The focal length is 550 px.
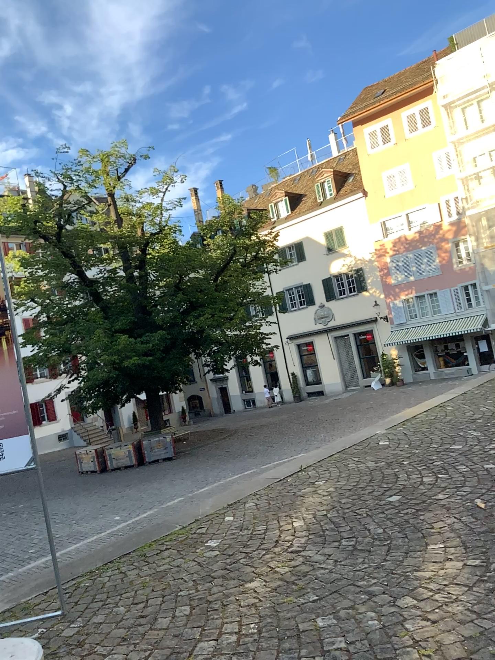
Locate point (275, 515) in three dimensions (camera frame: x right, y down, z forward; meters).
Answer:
(0.22, 1.44, 4.13)

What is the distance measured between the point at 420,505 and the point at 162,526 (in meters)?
1.93

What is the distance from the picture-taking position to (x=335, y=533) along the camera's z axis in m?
3.56

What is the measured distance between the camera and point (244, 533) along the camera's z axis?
12.7 ft

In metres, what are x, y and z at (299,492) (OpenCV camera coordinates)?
(0.44, 1.41, 4.57)

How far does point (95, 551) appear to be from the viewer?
12.1 feet

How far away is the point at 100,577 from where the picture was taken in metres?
3.50

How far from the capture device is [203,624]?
269 cm

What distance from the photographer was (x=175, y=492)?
4957 mm

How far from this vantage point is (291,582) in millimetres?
2975

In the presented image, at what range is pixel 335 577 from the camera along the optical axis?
2.93m

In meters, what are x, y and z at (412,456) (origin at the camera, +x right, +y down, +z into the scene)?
(1.48, 1.19, 4.93)

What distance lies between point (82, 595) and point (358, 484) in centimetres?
224

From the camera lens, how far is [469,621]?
2.35 metres
